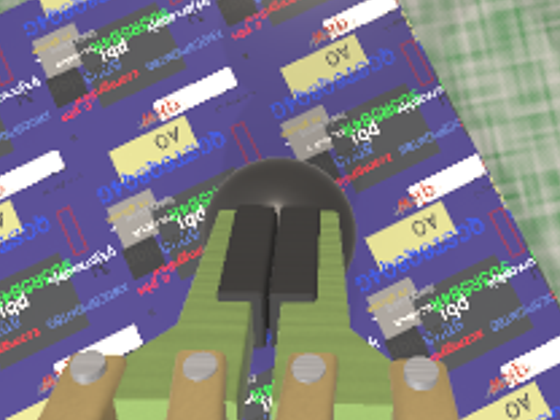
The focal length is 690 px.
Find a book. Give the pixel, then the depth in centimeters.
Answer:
[95,243], 20.3 centimeters

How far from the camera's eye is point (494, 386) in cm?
19.2

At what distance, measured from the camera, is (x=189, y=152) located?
20.3 centimetres

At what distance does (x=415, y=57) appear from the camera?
0.199 meters

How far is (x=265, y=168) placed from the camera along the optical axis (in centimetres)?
16.9

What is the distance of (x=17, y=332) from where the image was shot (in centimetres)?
20.4

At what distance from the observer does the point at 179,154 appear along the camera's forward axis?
20.3 centimetres

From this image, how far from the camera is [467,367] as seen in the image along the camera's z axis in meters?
0.193

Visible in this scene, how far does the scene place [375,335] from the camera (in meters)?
0.195
